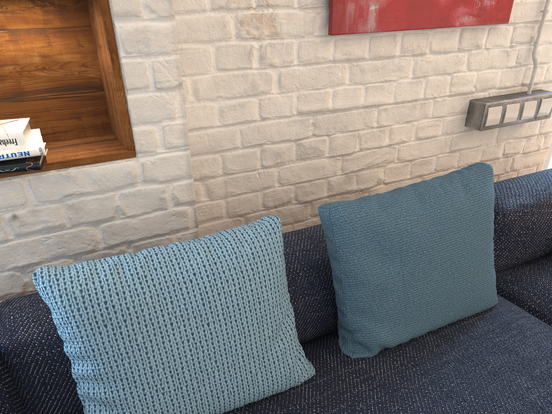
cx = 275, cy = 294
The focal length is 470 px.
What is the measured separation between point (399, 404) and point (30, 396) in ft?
2.73

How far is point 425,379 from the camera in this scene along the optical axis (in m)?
1.16

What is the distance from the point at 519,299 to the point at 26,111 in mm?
1527

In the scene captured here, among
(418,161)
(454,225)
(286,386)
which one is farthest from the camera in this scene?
(418,161)

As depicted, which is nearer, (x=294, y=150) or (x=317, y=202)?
(x=294, y=150)

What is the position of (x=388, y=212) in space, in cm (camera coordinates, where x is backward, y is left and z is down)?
(-114, -27, -20)

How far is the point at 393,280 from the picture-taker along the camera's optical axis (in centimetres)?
117

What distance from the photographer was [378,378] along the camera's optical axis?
116cm

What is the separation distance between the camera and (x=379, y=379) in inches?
45.7

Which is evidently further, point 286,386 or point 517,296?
point 517,296

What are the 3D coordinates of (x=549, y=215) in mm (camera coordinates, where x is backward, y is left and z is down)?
(-1614, -938, -272)

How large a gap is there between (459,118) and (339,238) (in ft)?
3.43

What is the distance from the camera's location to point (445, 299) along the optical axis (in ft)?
4.13

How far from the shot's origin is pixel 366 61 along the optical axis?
1514mm

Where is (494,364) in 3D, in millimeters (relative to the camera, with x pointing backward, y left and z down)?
(-1198, -556, 177)

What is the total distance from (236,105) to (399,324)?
2.59 feet

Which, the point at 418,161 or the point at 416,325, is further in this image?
the point at 418,161

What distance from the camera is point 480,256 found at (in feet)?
4.20

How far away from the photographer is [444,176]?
1257 mm

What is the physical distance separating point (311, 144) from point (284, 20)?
0.38 m

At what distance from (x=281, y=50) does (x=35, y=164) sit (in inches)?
30.4

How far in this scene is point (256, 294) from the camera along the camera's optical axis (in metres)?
1.01

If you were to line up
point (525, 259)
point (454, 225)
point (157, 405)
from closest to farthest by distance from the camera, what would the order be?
point (157, 405) < point (454, 225) < point (525, 259)
